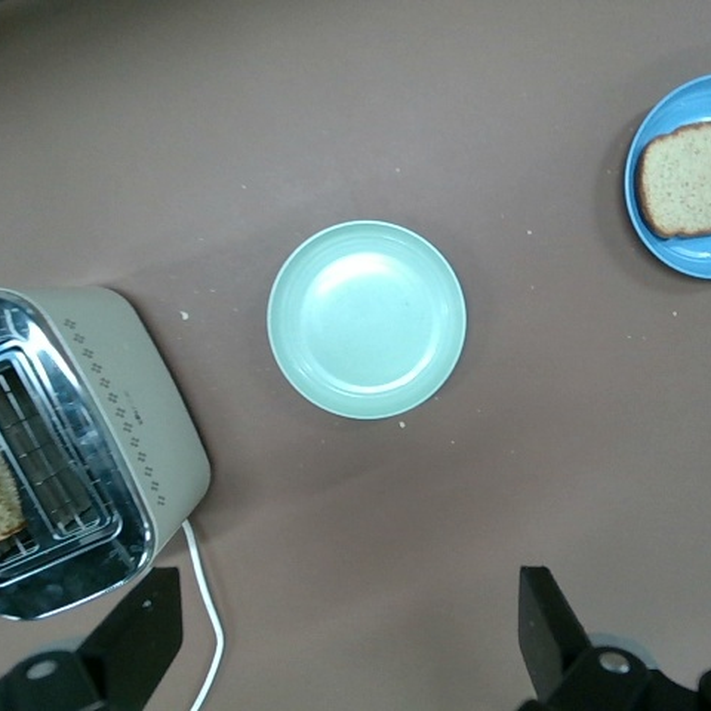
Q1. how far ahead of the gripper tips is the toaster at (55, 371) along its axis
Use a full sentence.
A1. In the gripper's forward direction, the gap from the tips to the toaster at (55, 371) measures 0.257 m.

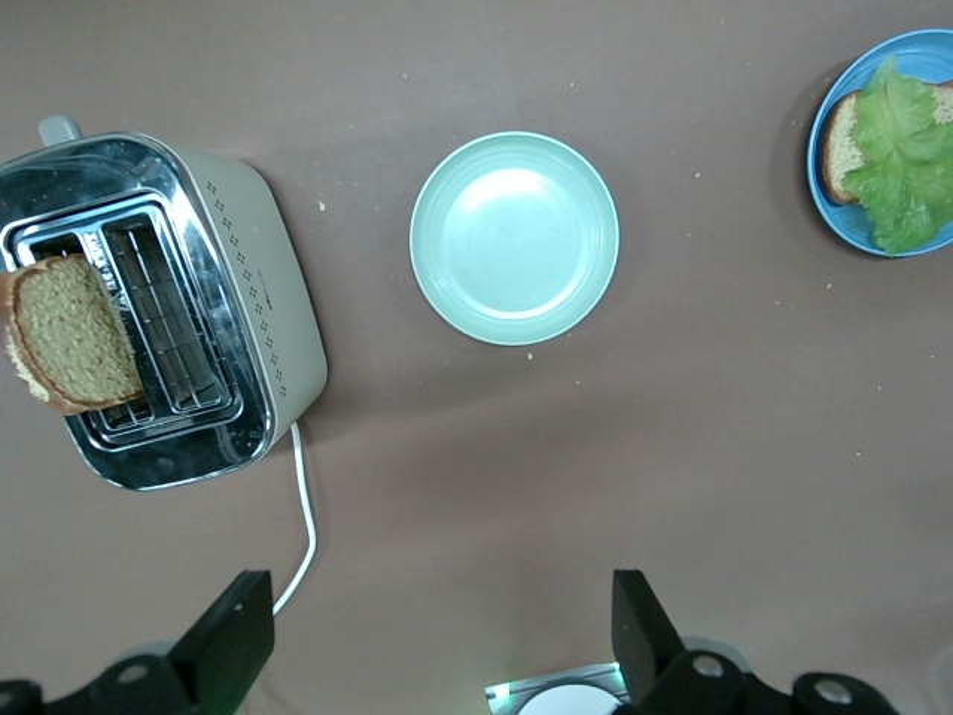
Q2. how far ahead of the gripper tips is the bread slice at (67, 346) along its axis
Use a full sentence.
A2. In the gripper's forward direction, the gap from the tips to the bread slice at (67, 346) measures 0.223 m.

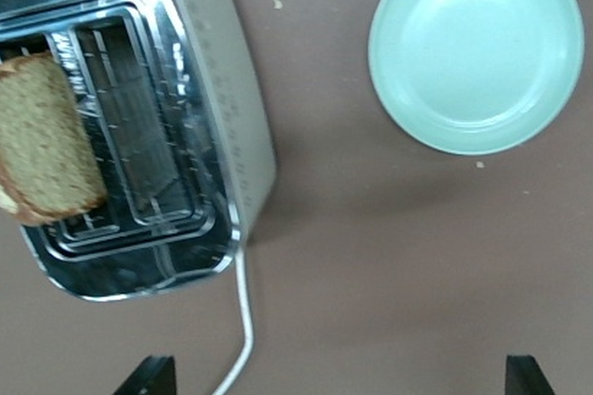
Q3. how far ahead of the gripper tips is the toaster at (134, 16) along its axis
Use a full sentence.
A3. In the gripper's forward direction, the gap from the tips to the toaster at (134, 16) measures 0.199 m.

